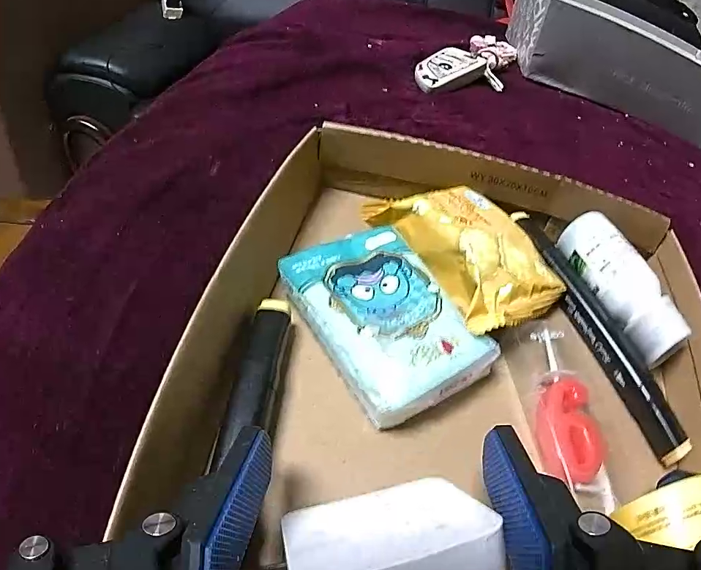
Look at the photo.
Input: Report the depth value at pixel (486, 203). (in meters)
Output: 0.199 m
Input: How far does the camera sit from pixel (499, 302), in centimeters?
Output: 16.3 cm
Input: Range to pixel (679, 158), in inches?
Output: 14.0 in
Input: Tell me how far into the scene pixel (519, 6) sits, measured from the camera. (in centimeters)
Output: 42.0 cm
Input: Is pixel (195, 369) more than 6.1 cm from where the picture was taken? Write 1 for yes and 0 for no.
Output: 1
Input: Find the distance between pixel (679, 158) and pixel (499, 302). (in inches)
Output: 14.3 in
